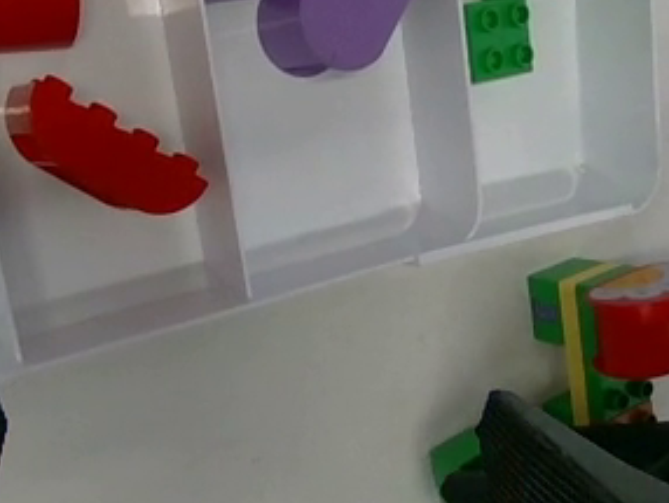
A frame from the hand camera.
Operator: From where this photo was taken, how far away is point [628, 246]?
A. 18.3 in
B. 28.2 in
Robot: A
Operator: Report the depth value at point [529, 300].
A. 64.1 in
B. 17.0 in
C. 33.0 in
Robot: B
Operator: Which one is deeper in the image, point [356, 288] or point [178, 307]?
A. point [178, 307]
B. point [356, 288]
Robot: B
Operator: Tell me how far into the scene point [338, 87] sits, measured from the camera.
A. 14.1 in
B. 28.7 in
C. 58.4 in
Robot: A
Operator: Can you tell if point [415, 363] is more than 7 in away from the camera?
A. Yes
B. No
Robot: A
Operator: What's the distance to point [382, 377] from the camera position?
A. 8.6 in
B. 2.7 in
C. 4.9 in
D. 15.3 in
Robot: D
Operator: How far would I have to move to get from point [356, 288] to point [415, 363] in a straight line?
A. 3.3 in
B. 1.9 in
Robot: B
